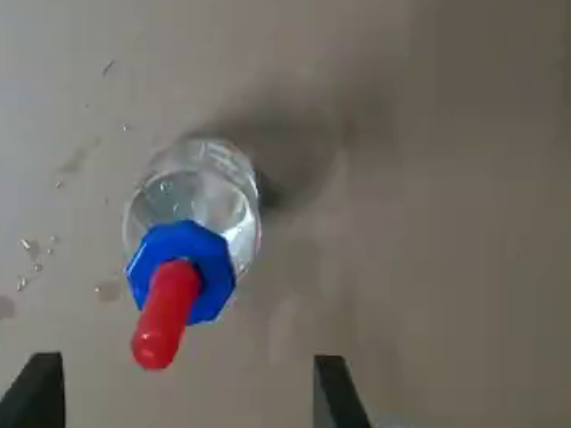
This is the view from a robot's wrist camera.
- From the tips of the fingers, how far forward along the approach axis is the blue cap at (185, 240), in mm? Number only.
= 49
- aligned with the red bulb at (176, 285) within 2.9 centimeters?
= yes
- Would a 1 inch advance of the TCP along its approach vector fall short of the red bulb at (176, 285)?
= yes
